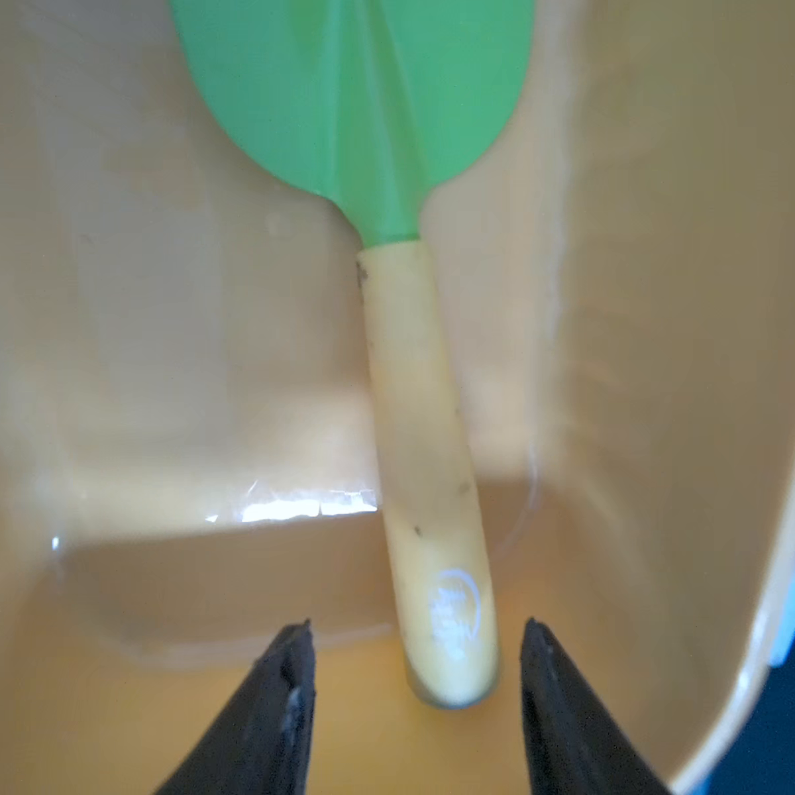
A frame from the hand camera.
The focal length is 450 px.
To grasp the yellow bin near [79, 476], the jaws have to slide left.
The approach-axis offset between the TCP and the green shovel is 41 mm.
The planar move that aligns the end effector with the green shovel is 10 mm to the left and 98 mm up.
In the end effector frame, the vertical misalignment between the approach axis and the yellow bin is 21 mm up.
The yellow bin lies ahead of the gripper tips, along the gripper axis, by 28 mm.
